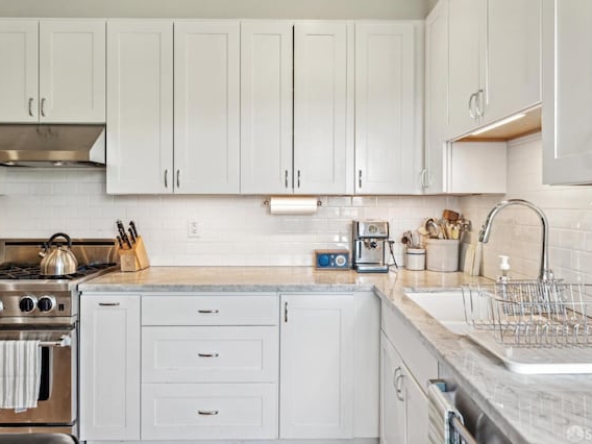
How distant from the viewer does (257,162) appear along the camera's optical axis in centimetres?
284

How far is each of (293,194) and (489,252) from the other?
114cm

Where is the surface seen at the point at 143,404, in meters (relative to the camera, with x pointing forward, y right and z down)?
(2.50, -0.78, 0.93)

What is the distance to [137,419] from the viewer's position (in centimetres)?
250

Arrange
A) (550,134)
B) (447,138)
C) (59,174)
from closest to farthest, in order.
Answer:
(550,134) → (447,138) → (59,174)

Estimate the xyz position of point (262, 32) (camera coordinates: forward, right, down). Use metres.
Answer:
(2.82, -0.19, -1.09)

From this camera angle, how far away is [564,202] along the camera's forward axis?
1901 millimetres

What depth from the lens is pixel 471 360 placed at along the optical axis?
1.24 metres

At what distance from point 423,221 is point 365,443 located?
4.56 feet

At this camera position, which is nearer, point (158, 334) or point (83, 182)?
point (158, 334)

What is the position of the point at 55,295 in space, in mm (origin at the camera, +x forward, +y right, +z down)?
(2407, -1172, 359)

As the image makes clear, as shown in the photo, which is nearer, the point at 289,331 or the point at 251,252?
the point at 289,331

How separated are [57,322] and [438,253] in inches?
82.6

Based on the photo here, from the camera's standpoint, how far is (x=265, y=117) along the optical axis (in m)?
2.83

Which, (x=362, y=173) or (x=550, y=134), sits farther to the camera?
(x=362, y=173)

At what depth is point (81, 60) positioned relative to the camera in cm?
283

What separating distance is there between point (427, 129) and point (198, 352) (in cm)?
175

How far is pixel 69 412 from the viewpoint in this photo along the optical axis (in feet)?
7.96

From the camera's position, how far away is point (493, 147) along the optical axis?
246 centimetres

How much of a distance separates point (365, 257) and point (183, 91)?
1.43 meters

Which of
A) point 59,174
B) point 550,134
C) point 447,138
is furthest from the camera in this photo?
point 59,174

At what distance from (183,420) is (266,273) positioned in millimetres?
886

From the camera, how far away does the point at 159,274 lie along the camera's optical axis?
9.26 feet
